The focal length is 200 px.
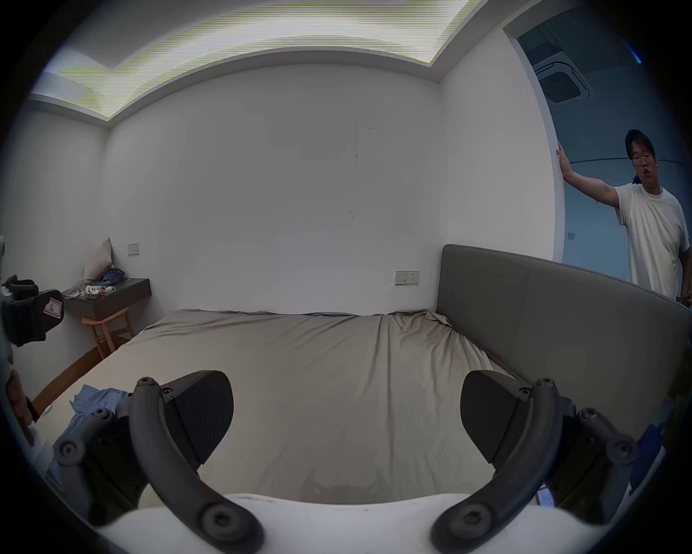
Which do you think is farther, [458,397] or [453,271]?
[453,271]

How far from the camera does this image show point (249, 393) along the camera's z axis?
1.983ft

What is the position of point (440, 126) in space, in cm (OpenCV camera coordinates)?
(69.6, -111.3, 114.1)

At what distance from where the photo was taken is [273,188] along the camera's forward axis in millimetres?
1142

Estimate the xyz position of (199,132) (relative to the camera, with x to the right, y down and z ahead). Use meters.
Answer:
(-1.034, -1.023, 0.960)

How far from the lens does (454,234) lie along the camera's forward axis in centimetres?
128.7

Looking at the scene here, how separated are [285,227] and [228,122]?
0.890 m

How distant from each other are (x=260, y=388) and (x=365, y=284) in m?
0.907

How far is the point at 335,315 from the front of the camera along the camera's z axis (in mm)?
1360

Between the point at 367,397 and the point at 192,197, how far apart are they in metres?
1.541

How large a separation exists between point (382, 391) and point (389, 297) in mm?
792

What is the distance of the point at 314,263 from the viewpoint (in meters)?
1.276

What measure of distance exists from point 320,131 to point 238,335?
4.359 feet

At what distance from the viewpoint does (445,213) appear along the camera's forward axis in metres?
1.295

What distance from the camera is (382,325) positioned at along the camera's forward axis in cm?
121.4

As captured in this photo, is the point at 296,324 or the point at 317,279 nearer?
the point at 296,324

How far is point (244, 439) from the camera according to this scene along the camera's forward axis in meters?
0.412

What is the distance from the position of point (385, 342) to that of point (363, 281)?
1.521ft

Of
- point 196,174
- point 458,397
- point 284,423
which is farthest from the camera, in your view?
point 196,174

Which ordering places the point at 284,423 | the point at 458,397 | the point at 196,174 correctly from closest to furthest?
the point at 284,423, the point at 458,397, the point at 196,174

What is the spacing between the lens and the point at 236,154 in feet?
3.454

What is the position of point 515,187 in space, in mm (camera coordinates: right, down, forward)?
(801, -428, 686)

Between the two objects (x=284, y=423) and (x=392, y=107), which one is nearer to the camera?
(x=284, y=423)
